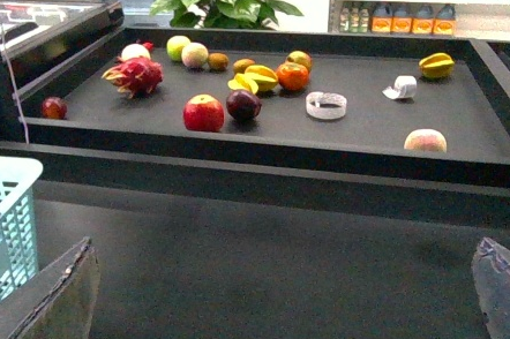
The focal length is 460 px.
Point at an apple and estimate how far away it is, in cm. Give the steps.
Pixel: (203, 111)
Endpoints: (184, 113), (224, 113)
Size in pixels = 224 − 184 = 40 px
Actual size ≈ 9.5 cm
Distance = focal length × actual size / size in pixels = 460 × 9.5 / 40 = 109.2 cm
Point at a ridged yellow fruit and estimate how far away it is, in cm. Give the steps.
Pixel: (436, 66)
Endpoints: (419, 66), (454, 66)
Size in pixels = 454 − 419 = 35 px
Actual size ≈ 9.4 cm
Distance = focal length × actual size / size in pixels = 460 × 9.4 / 35 = 123.5 cm
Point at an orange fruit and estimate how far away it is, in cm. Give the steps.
Pixel: (292, 74)
Endpoints: (277, 76), (308, 76)
Size in pixels = 308 − 277 = 31 px
Actual size ≈ 8.6 cm
Distance = focal length × actual size / size in pixels = 460 × 8.6 / 31 = 127.6 cm
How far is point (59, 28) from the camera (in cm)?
147.3
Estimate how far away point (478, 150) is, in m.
0.978
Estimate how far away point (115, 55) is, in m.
1.594
